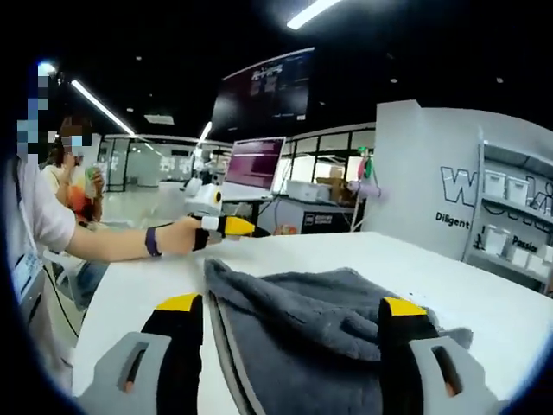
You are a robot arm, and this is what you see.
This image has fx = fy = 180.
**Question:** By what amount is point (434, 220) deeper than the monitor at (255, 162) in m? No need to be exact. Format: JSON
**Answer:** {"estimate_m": 1.1}

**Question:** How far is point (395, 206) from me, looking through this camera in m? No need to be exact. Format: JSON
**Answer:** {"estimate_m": 2.3}

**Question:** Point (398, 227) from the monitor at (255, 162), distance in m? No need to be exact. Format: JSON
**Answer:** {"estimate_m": 2.3}

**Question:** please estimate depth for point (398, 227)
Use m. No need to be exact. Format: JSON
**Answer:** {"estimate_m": 2.2}

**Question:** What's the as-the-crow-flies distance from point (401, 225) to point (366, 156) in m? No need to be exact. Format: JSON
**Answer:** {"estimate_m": 1.1}

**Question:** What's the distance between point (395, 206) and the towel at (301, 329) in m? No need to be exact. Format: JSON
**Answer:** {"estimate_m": 2.6}

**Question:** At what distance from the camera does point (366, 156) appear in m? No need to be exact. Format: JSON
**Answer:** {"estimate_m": 2.3}

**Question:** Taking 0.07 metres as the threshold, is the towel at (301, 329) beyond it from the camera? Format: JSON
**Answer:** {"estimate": true}

